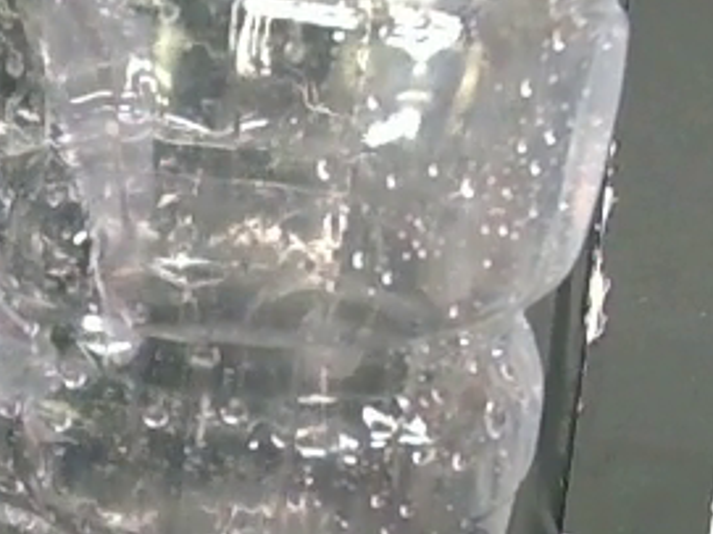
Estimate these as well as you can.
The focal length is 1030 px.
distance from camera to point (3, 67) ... 7.9cm
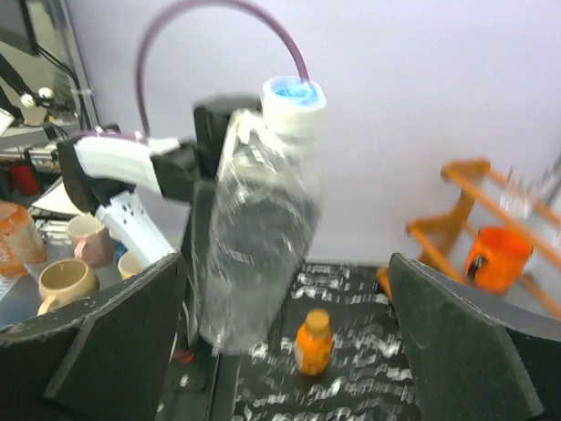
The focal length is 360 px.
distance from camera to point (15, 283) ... 78.5cm
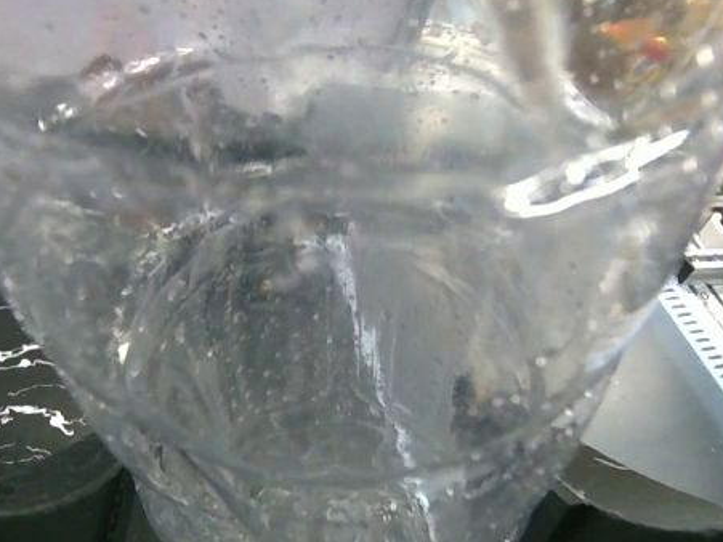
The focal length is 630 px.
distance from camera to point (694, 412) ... 58.8cm
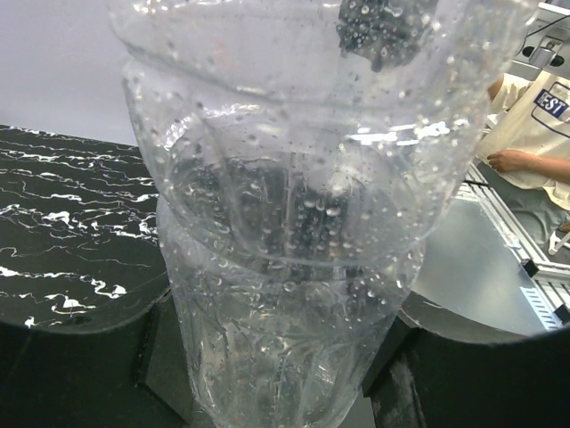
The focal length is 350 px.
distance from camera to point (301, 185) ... 8.3cm
